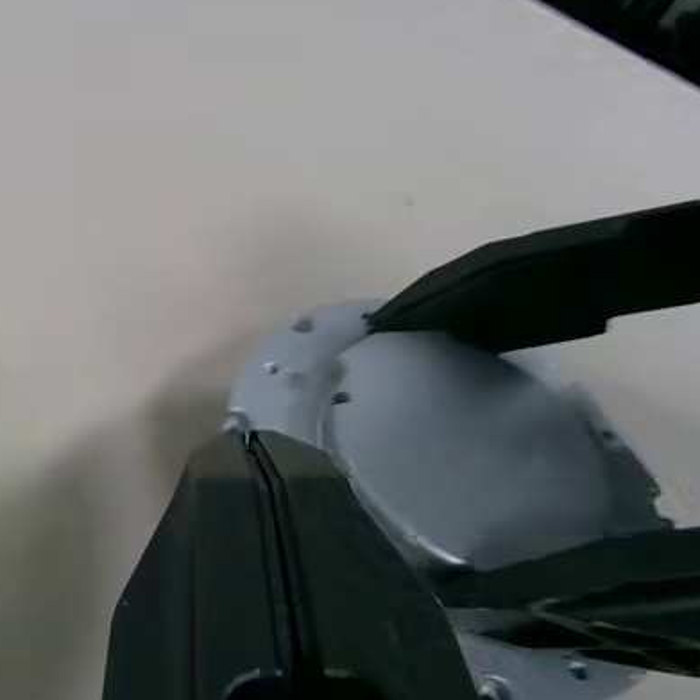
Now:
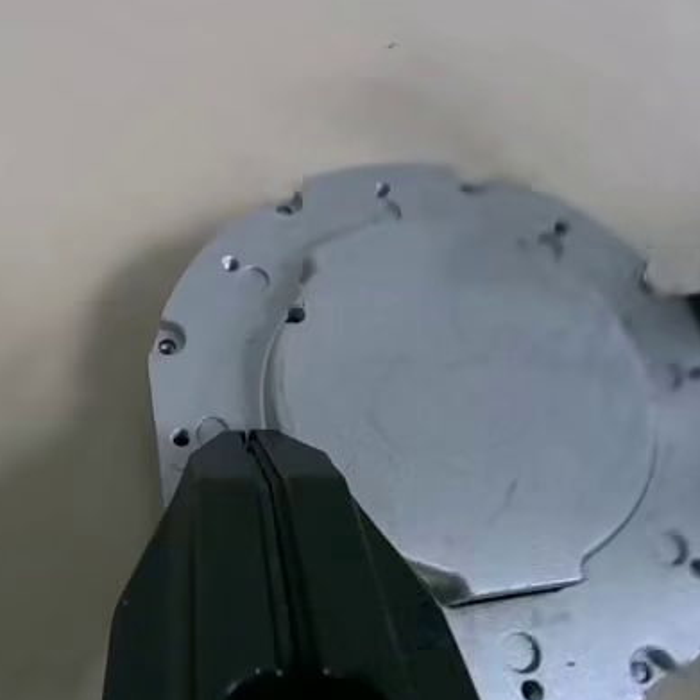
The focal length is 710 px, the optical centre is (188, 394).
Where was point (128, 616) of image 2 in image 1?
on the gripper
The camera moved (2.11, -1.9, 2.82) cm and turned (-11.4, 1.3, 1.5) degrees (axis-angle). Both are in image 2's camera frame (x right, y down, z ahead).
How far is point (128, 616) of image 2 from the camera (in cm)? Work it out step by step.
Match in image 1: it moves with the camera, so can't triangulate
Depth ≈ 6.4 cm
